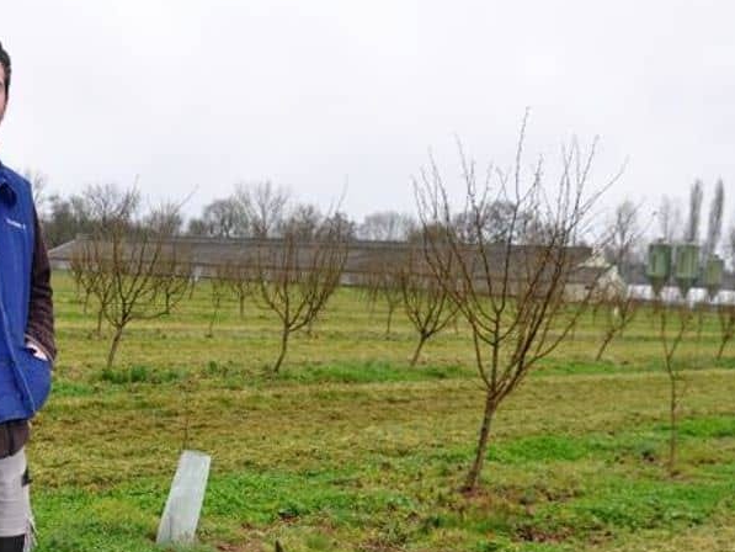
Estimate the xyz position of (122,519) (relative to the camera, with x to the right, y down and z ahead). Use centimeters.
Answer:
(-159, 158, 488)

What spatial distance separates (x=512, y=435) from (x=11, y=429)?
8.20m

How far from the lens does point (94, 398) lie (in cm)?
961

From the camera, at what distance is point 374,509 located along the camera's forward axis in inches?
233

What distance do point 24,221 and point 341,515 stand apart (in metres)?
4.08

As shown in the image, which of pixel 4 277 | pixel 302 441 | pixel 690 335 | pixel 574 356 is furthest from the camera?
pixel 690 335

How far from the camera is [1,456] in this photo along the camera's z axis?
78.9 inches

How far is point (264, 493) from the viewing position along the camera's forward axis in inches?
239

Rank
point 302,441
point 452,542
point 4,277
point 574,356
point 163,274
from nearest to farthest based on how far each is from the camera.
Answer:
point 4,277 → point 452,542 → point 302,441 → point 163,274 → point 574,356

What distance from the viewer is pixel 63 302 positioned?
85.3 ft

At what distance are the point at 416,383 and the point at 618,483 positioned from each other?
6.49 meters

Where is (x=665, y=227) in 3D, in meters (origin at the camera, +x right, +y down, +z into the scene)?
(21.17, -3.43, 58.61)

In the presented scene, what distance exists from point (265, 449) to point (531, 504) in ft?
8.77

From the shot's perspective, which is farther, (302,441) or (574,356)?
(574,356)

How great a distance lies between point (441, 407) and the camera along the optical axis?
11677 millimetres

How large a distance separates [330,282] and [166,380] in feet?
17.5

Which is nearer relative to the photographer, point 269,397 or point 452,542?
point 452,542

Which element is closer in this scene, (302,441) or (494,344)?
(494,344)

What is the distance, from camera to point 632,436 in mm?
10210

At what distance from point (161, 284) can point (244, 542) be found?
11.5 metres

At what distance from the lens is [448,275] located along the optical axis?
6689 millimetres

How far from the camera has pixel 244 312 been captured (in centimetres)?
2782

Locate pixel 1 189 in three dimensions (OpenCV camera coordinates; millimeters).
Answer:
(-1027, -245, 2103)
